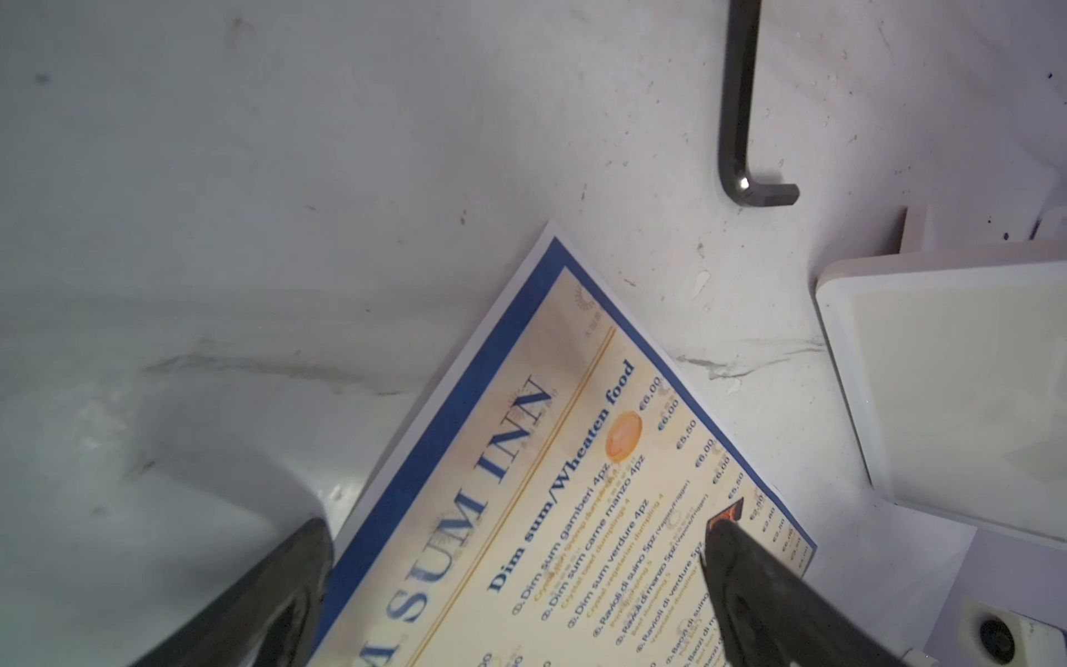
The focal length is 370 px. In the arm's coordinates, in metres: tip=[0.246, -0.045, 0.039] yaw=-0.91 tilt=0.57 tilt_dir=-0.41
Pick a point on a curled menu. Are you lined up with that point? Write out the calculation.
Curled menu: pixel (520, 538)
Going straight down, the gripper lands at: (488, 488)
Gap right in the picture ~ 0.011 m
Gap up in the picture ~ -0.021 m
Picture right, in the arm's axes = (cos(yaw), sin(yaw)) = (cos(-0.91), sin(-0.91)) = (0.614, -0.790)
Picture up, in the arm's axes = (-sin(yaw), cos(yaw)) = (0.790, 0.614)
Move = gap right * picture right + gap up * picture up = 0.011 * (0.614, -0.790) + (-0.021) * (0.790, 0.614) = (-0.010, -0.022) m
Target = tip + move = (0.246, -0.045) + (-0.010, -0.022) = (0.236, -0.067) m
Distance to move = sqrt((-0.010)**2 + (-0.022)**2) = 0.024 m
Lined up (within 0.02 m)? 0.024 >= 0.02, so no
